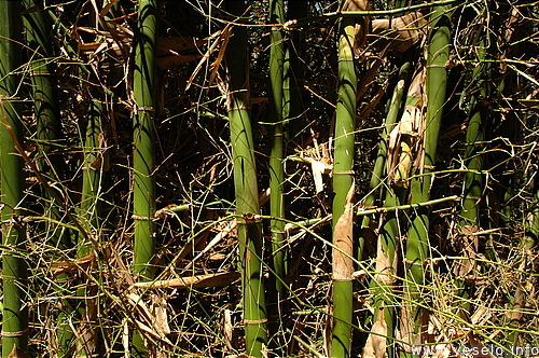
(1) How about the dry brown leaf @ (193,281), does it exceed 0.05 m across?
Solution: no
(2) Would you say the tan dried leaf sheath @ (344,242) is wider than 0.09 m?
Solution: no
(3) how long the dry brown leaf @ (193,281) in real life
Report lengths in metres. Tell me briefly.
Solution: Looks like 0.32 m.
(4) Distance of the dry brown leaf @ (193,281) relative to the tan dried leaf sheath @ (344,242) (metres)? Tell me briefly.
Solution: About 0.46 m.
